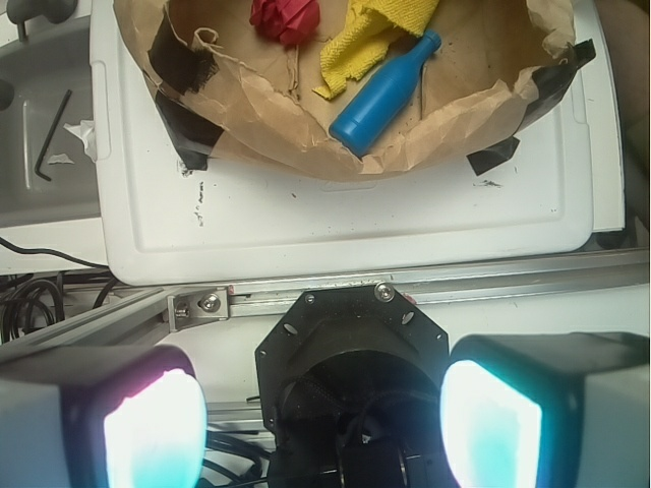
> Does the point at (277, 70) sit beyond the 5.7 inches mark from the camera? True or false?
True.
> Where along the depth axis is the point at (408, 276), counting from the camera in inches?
Its depth is about 11.3 inches.
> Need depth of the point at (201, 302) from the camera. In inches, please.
Approximately 11.5 inches.
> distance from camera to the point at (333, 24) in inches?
I'd estimate 10.8 inches.
